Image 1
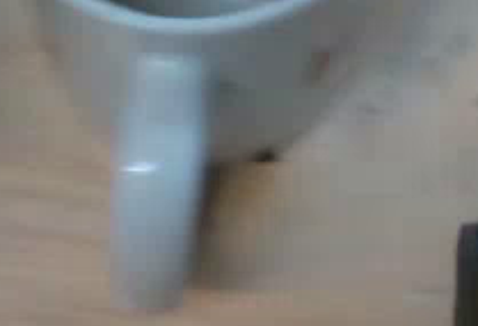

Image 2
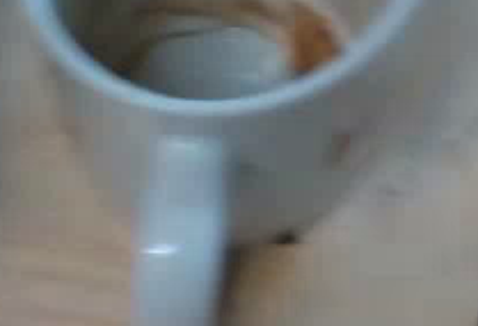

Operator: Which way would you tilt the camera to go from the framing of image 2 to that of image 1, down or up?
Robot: down
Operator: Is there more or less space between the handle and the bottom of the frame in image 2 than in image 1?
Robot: less
